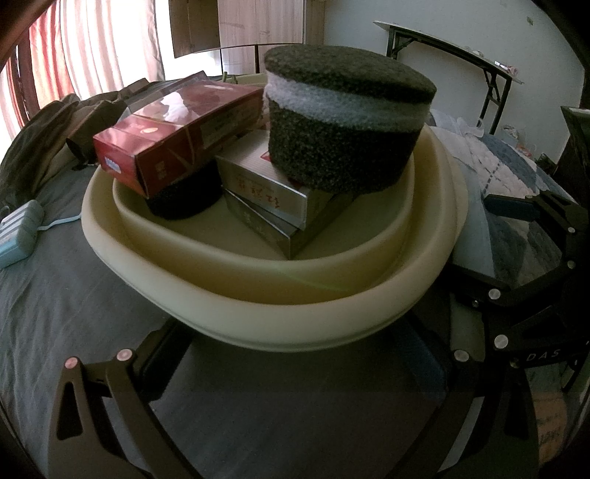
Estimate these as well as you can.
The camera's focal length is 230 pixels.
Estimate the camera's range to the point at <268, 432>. Depth: 7.7 cm.
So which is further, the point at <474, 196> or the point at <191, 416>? The point at <474, 196> is deeper.
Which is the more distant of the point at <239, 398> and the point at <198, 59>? The point at <198, 59>.
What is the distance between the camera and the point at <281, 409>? About 8.4 cm.
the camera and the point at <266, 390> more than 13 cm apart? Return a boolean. false
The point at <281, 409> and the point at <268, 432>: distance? Somewhere around 1.4 cm.
